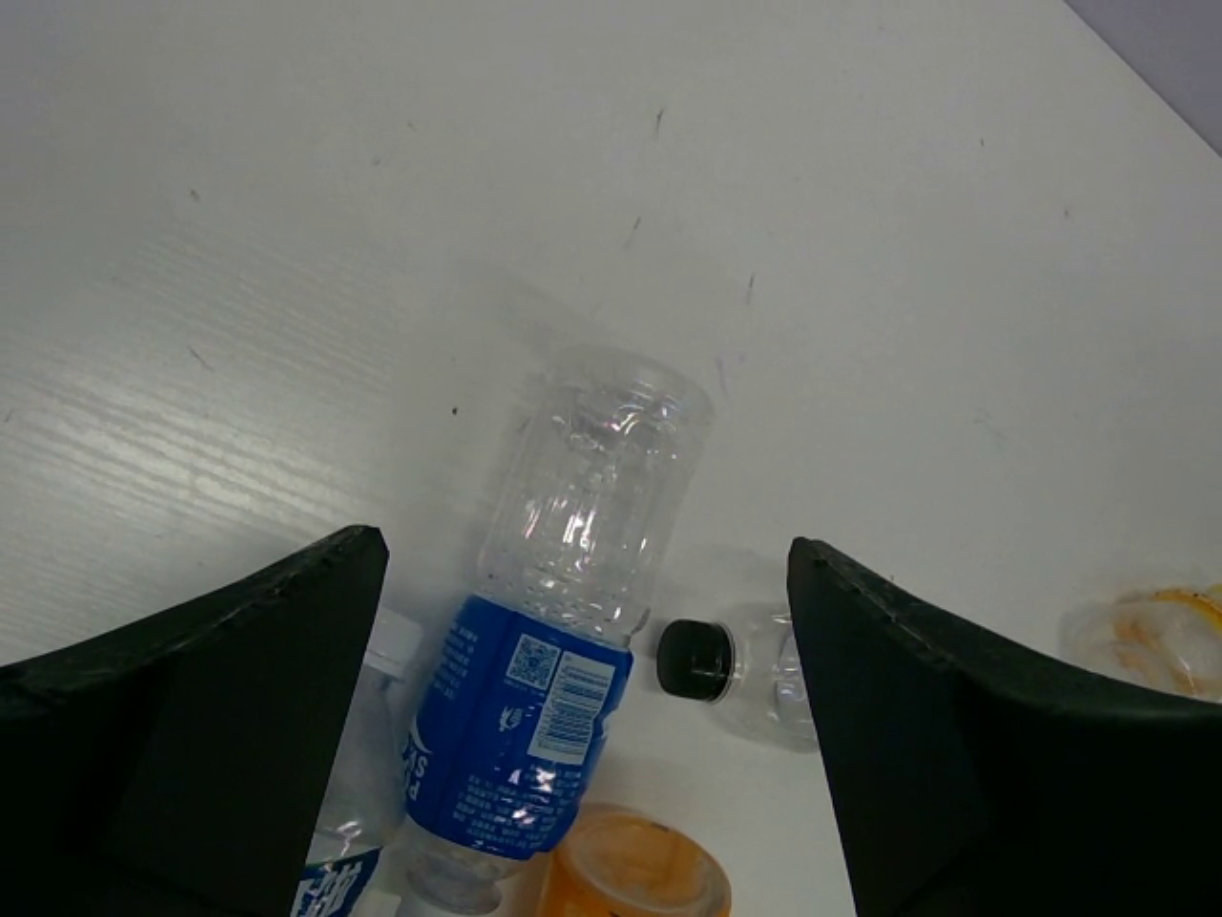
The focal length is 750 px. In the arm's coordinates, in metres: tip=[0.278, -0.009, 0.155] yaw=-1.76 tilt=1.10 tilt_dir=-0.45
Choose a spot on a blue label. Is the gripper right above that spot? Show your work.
Blue label: pixel (506, 740)
Where the gripper would land: (419, 564)
Gap right in the image ≈ 0.016 m
Gap up in the image ≈ -0.053 m
Image right, in the arm's axes = (cos(yaw), sin(yaw)) = (cos(-1.76), sin(-1.76)) = (-0.188, -0.982)
Image up, in the arm's axes = (-sin(yaw), cos(yaw)) = (0.982, -0.188)
Move = gap right × image right + gap up × image up = 0.016 × (-0.188, -0.982) + (-0.053) × (0.982, -0.188) = (-0.055, -0.006) m
New position = tip + move = (0.278, -0.009) + (-0.055, -0.006) = (0.223, -0.015) m
Distance to move = √((-0.055)² + (-0.006)²) = 0.055 m
Lined up (within 0.02 m)? 0.055 ≥ 0.02, so no
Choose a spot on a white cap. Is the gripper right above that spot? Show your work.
White cap: pixel (396, 635)
Where the gripper would land: (419, 564)
Gap right in the image ≈ -0.015 m
Gap up in the image ≈ -0.022 m
Image right, in the arm's axes = (cos(yaw), sin(yaw)) = (cos(-1.76), sin(-1.76)) = (-0.188, -0.982)
Image up, in the arm's axes = (-sin(yaw), cos(yaw)) = (0.982, -0.188)
Move = gap right × image right + gap up × image up = -0.015 × (-0.188, -0.982) + (-0.022) × (0.982, -0.188) = (-0.019, 0.019) m
New position = tip + move = (0.278, -0.009) + (-0.019, 0.019) = (0.259, 0.010) m
Distance to move = √((-0.019)² + 0.019²) = 0.027 m
Lined up (within 0.02 m)? 0.027 ≥ 0.02, so no
